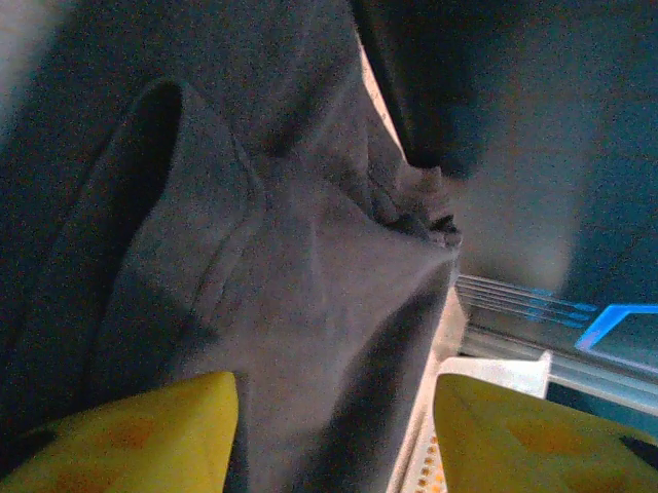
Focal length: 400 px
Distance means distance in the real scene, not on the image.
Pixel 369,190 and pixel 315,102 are 0.06 m apart.
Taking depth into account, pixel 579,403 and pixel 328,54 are 0.64 m apart.
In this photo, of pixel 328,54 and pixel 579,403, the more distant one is pixel 579,403.
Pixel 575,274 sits 0.31 m from the camera.
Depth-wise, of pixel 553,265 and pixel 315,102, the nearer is pixel 315,102.
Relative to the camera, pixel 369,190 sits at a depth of 0.18 m.
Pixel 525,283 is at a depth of 0.37 m.
